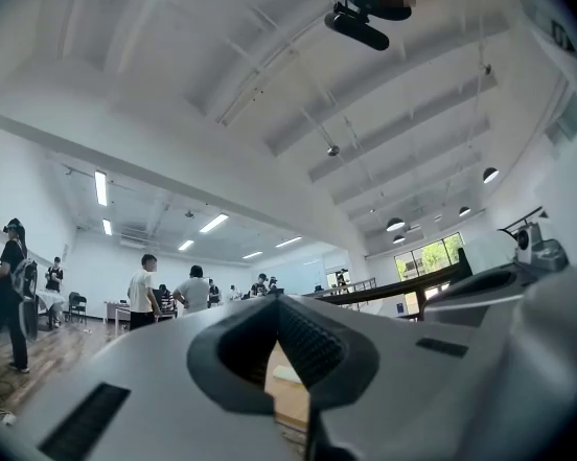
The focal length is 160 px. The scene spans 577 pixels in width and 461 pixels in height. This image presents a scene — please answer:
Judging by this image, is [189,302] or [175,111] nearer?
[175,111]

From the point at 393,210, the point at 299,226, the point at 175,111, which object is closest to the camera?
the point at 175,111

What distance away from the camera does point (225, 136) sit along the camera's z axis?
1.891 m

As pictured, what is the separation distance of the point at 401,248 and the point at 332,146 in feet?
17.678

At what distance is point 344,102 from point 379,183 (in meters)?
2.789

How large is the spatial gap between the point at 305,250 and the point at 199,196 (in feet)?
16.098

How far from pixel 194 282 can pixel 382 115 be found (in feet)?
14.643

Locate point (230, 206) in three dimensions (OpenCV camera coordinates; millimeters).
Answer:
(-708, -291, 1822)

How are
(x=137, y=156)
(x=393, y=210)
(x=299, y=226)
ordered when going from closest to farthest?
(x=137, y=156), (x=299, y=226), (x=393, y=210)

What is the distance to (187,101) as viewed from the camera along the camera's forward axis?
4.775 ft

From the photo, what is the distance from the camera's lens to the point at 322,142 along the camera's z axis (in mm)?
2917

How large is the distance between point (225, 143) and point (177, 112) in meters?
0.754

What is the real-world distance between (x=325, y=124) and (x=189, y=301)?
377.4 cm

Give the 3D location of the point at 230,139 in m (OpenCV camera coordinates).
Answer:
(-0.830, -1.326, 1.970)

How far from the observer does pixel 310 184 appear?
3.828m

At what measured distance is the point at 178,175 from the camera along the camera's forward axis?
1.257m

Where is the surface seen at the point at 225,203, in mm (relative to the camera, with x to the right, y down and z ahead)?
(-744, -317, 1740)

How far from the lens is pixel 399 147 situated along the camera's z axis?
3.153 m

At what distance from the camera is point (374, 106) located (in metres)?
2.195

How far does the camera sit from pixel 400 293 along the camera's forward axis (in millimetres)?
901

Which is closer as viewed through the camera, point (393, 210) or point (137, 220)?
point (137, 220)

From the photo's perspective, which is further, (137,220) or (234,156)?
(137,220)

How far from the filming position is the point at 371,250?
5.932 m
